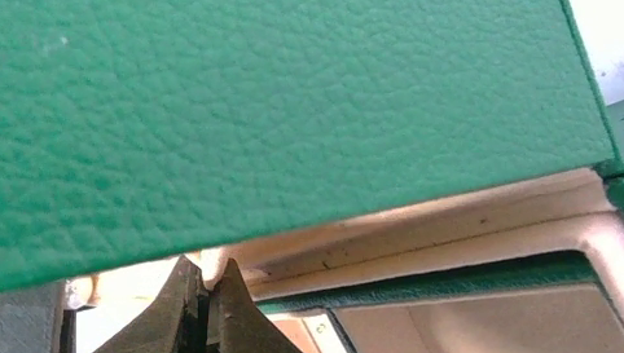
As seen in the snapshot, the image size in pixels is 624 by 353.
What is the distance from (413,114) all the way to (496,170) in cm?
1.1

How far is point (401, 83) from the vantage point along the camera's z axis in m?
0.064

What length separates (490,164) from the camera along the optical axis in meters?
0.066

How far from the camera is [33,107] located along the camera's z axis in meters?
0.047

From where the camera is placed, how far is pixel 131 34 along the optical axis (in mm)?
52

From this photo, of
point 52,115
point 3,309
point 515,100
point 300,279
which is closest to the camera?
point 52,115

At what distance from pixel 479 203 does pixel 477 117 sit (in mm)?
19

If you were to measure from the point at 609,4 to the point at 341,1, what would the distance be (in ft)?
0.274

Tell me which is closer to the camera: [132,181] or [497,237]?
[132,181]

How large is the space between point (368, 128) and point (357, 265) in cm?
5.4

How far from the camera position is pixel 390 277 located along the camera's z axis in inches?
4.24

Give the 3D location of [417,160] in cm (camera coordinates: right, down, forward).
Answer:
(1.1, -0.2, 6.2)

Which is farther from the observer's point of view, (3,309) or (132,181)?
(3,309)

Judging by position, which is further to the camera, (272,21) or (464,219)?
(464,219)

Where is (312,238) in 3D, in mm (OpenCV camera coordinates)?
(0, 13, 117)

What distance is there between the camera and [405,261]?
0.319ft

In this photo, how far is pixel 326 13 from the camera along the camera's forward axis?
0.063 metres

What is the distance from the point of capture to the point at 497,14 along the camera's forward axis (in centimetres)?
7.3

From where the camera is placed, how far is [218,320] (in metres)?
0.095

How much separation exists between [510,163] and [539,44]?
17 mm

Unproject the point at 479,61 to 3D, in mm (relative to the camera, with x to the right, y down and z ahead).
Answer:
(19, -13, 69)

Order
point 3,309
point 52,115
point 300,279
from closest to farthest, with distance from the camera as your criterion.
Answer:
1. point 52,115
2. point 300,279
3. point 3,309
